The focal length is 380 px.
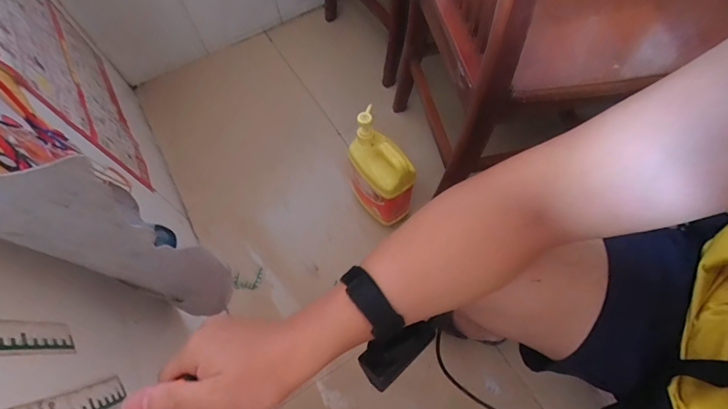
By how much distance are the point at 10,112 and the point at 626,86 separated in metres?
0.77

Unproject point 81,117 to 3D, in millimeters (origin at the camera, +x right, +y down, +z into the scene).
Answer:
(-454, -140, 605)

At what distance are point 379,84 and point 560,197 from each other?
0.87 m

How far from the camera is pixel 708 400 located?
0.35 meters

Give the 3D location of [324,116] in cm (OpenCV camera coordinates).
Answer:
(-10.7, -23.7, 101.1)

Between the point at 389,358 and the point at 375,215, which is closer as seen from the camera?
the point at 389,358

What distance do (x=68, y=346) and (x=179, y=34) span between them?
968 millimetres

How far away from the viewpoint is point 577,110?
1.885ft

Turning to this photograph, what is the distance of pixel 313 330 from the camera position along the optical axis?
28.9cm

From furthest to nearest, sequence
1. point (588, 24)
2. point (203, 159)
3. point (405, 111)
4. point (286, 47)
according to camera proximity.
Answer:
point (203, 159) > point (286, 47) > point (405, 111) > point (588, 24)

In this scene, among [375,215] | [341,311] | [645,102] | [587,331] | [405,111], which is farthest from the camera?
[405,111]

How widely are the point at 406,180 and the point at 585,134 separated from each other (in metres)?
0.45

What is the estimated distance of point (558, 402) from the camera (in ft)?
2.35

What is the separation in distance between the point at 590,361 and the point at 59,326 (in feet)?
1.93

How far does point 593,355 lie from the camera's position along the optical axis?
0.48 metres

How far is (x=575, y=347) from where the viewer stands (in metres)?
0.41

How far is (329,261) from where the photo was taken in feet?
2.80

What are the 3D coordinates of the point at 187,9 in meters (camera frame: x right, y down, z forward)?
(-0.468, -0.518, 0.997)

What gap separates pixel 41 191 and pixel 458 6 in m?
0.60

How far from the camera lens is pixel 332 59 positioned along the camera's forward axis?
1096 millimetres

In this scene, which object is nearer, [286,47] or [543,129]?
[543,129]

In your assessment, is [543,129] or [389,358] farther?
[543,129]

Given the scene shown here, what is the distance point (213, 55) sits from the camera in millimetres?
1124
